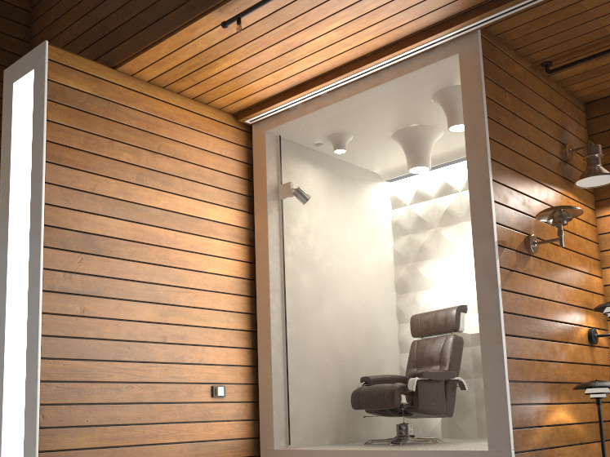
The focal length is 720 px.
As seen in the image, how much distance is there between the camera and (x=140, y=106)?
5123 mm

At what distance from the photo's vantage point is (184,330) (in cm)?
500

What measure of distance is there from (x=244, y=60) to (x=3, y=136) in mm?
1679

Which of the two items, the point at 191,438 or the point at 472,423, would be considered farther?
the point at 472,423

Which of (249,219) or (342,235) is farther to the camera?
(342,235)

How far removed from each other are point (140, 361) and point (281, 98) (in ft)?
7.17

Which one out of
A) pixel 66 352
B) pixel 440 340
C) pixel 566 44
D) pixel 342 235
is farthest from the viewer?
pixel 342 235

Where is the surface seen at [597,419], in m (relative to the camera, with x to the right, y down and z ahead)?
(2.04, 1.33, 4.95)

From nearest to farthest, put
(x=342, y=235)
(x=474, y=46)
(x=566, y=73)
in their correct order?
(x=474, y=46) < (x=566, y=73) < (x=342, y=235)

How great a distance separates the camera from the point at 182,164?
530 centimetres

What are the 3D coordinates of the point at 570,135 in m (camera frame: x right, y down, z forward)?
(1.99, -0.69, 5.51)

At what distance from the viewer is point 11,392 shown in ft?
14.2

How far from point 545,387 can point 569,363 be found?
484 mm

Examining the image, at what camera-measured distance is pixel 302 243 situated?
19.2 feet

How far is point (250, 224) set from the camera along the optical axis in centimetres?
570

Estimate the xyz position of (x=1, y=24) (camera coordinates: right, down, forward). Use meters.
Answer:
(-2.35, -1.57, 5.79)

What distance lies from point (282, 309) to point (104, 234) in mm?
1506

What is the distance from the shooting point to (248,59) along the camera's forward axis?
4966 mm

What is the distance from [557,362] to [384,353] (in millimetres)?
1971

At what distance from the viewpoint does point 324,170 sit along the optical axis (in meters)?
6.25

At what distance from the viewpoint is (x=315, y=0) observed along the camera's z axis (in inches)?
170

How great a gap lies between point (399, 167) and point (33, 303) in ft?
11.8

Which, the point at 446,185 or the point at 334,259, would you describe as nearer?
the point at 334,259
